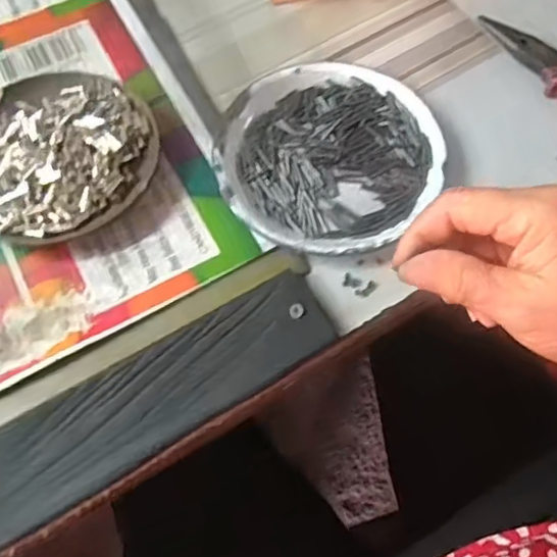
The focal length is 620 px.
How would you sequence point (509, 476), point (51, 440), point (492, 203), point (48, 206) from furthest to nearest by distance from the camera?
point (509, 476)
point (48, 206)
point (51, 440)
point (492, 203)

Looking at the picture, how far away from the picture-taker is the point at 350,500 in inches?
36.44

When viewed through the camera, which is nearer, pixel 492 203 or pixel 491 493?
pixel 492 203

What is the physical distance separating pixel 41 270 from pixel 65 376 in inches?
2.51

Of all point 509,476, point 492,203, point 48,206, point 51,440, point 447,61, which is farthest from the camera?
point 509,476

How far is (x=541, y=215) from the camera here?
242mm

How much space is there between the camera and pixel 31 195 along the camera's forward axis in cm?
35.4

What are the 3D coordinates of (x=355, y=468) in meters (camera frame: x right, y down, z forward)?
(0.119, 0.285, 0.937)

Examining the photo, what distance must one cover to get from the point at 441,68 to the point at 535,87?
64 mm

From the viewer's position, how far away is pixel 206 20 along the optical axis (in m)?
0.433

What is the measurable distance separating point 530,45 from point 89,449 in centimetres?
36.0

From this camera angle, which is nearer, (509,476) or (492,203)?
(492,203)

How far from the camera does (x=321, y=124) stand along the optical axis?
1.245 ft

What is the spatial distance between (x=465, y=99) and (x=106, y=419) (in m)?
0.291

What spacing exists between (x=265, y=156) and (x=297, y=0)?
14.2cm

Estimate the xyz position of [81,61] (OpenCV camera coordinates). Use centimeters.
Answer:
(-12.8, -14.3, 41.7)

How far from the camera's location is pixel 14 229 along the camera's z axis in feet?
1.148

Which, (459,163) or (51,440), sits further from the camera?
(459,163)

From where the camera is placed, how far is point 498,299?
0.838 feet

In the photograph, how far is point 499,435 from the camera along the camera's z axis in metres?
0.524

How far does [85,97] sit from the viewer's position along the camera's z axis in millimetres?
381

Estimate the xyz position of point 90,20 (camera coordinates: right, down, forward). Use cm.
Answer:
(-12.6, -17.6, 43.1)

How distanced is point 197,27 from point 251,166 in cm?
12.7
